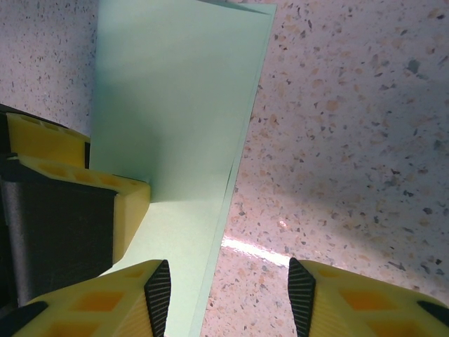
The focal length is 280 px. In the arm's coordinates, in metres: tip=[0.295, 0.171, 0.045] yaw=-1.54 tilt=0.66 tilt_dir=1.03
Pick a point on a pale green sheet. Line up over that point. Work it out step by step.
Pale green sheet: at (179, 62)
Spot straight below the gripper: (275, 239)
Offset right in the picture ≈ -0.053 m
Offset up in the picture ≈ 0.085 m
Picture right, in the arm's axes = (cos(yaw), sin(yaw)) = (cos(-1.54), sin(-1.54)) = (0.031, -1.000)
Picture up, in the arm's axes = (-sin(yaw), cos(yaw)) = (1.000, 0.031)
Move = offset right · picture right + offset up · picture up = -0.053 · (0.031, -1.000) + 0.085 · (1.000, 0.031) = (0.083, 0.056) m
New position = tip + move = (0.295, 0.171) + (0.083, 0.056) = (0.378, 0.227) m
Distance to move = √(0.083² + 0.056²) = 0.100 m
Lined up already (within 0.02 m)? 0.100 ≥ 0.02, so no
